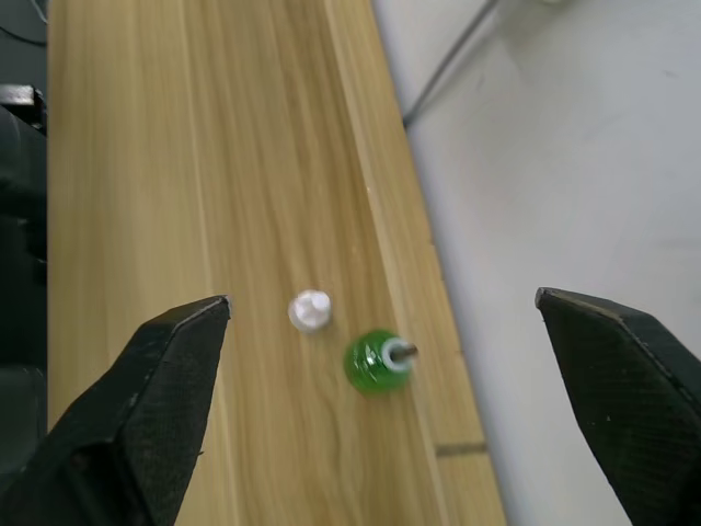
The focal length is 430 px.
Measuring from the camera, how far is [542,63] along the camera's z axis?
27.0cm

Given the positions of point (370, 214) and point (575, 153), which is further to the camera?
point (370, 214)

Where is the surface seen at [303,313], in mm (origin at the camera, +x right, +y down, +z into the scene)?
(-38, 36, 318)

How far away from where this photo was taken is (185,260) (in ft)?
1.036

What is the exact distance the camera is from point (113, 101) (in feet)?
1.084

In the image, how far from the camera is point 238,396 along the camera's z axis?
0.989 feet

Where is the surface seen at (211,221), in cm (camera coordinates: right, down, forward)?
(-11.1, -3.3, 33.0)

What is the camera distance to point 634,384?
0.069m

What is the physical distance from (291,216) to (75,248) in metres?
0.158

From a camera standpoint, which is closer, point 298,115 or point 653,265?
point 653,265

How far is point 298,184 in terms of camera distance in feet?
1.191

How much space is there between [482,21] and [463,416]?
31.1cm

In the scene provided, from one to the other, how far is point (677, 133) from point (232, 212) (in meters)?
0.286

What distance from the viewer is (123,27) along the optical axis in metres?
0.350

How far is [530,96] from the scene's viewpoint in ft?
0.924

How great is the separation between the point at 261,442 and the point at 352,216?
0.632 ft

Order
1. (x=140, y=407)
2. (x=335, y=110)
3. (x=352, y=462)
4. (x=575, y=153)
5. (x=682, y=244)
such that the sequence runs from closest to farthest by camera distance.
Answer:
(x=140, y=407) → (x=682, y=244) → (x=575, y=153) → (x=352, y=462) → (x=335, y=110)

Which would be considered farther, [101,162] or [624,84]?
[101,162]

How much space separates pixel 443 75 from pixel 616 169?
0.189 metres

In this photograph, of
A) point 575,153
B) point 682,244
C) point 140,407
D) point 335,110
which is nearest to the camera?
point 140,407

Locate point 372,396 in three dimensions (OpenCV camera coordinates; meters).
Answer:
(0.014, 0.101, 0.330)

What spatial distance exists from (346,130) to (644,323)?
35.2 centimetres

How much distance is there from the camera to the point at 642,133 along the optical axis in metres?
0.217
